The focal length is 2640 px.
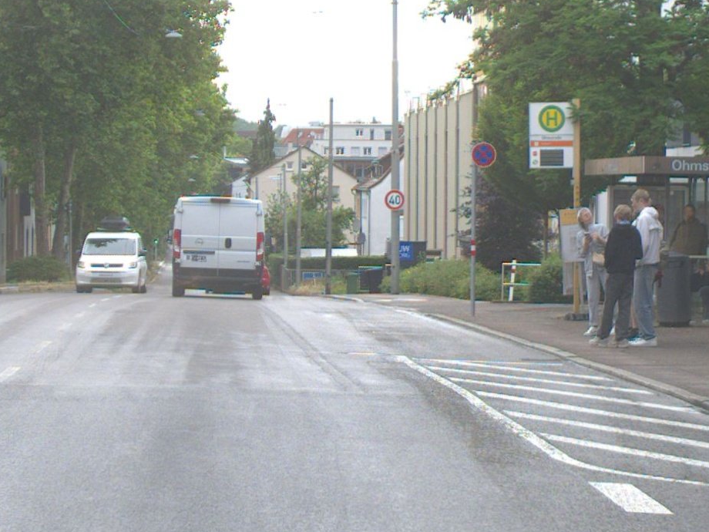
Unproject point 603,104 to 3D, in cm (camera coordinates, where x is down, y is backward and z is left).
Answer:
(-261, -4323, -406)

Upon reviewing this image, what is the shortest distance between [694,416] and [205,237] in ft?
119

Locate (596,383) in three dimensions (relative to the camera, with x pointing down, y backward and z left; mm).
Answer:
(1167, -26527, -2422)

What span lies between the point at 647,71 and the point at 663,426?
25462 mm

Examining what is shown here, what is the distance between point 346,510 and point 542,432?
6.02 meters

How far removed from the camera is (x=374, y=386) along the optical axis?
24111mm

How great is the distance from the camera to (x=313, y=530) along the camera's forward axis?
12.8 metres

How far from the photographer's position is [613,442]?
61.7 feet

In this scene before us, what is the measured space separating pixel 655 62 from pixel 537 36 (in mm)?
2083

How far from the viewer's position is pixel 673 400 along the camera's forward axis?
24.0 metres

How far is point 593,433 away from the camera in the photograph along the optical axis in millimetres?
19696

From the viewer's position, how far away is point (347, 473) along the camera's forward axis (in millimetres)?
15323

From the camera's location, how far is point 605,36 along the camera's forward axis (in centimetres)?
4423

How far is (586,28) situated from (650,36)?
42.1 inches

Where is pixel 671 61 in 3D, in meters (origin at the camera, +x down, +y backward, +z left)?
(-3.30, -43.13, -5.15)

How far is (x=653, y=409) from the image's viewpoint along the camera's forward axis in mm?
22620

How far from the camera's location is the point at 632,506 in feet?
47.8
